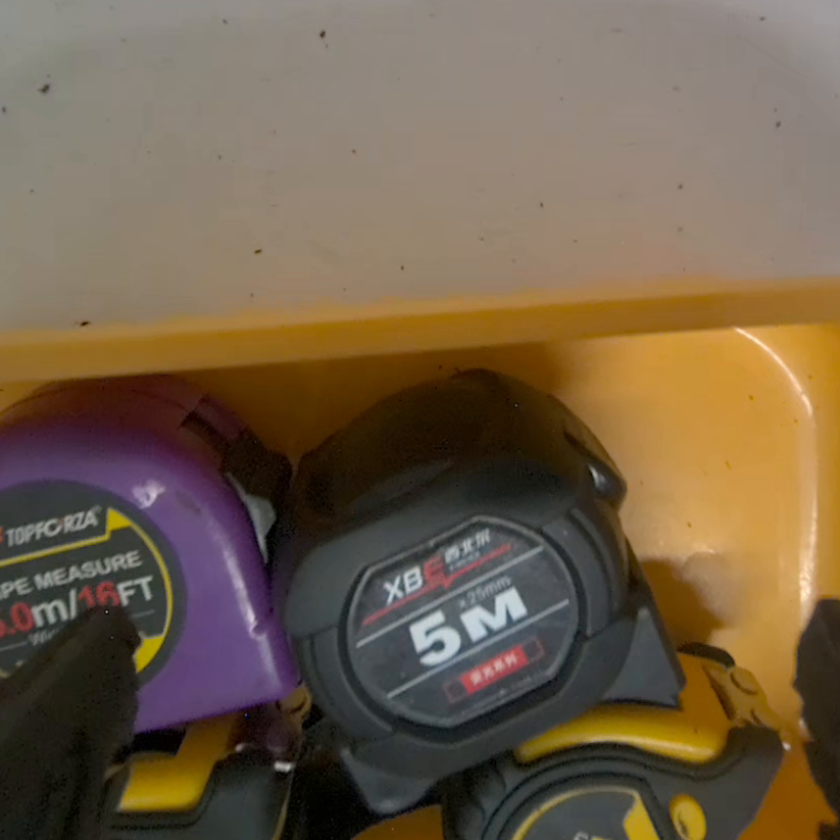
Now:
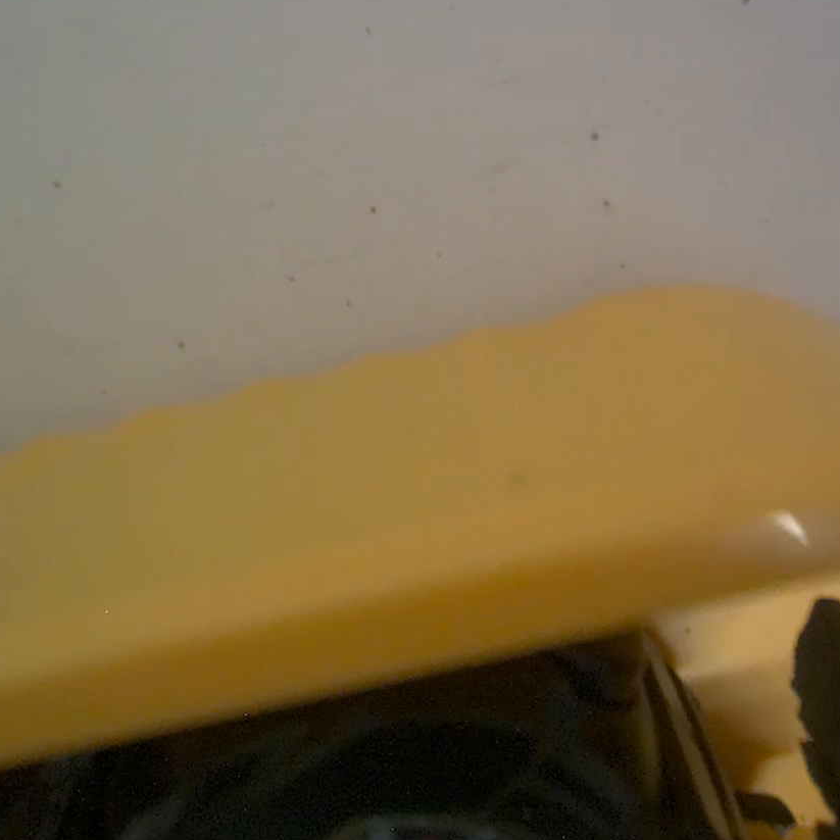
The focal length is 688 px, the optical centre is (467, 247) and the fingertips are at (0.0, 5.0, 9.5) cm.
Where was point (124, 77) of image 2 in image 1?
[408, 96]
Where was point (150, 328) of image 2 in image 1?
[384, 253]
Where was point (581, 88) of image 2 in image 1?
[676, 157]
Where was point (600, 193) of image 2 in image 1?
[678, 222]
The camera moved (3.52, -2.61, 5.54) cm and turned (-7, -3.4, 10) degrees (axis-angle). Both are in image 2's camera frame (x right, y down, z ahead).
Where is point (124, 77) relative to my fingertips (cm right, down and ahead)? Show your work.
In image 1: (408, 96)
Lens distortion: small
With the camera's turn undone = (408, 96) rotated by (7, 3.4, -10) degrees = (414, 16)
Shift in x = 414 - 124 = 290 px
Pixels from centre = 414 - 467 = -53 px
Depth = (focal length * move right - pixels from centre * move ahead) / shift = (688 * 3.52 - (-53) * 5.54) / 290 = (2421.76 - (-293.62)) / 290 = 2715.38 / 290 = 9.4 cm
Right of the camera = (x - centre x) * depth / focal length = (124 - 467) * 9.4 / 688 = -4.7 cm
Down from the camera = (y - centre y) * depth / focal length = (77 - 247) * 9.4 / 688 = -2.3 cm
From the fingertips = (right, down, depth) - fingertips = (-4.7, -2.3, 9.4) - (0.0, 5.0, 9.5) = (-4.7, -7.3, -0.1) cm
If I closed now, would that point be between the fingertips? no
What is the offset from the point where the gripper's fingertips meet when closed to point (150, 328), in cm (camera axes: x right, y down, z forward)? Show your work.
In image 1: (384, 253)
Lens distortion: small
With the camera's turn undone = (384, 253) rotated by (7, 3.4, -10) degrees = (420, 180)
Shift in x = 420 - 150 = 270 px
Pixels from centre = 420 - 467 = -47 px
Depth = (focal length * move right - pixels from centre * move ahead) / shift = (688 * 3.52 - (-47) * 5.54) / 270 = (2421.76 - (-260.38)) / 270 = 2682.14 / 270 = 9.9 cm
Right of the camera = (x - centre x) * depth / focal length = (150 - 467) * 9.9 / 688 = -4.6 cm
Down from the camera = (y - centre y) * depth / focal length = (328 - 247) * 9.9 / 688 = 1.2 cm
From the fingertips = (right, down, depth) - fingertips = (-4.6, 1.2, 9.9) - (0.0, 5.0, 9.5) = (-4.6, -3.8, 0.4) cm
If I closed now, would that point be between the fingertips? no
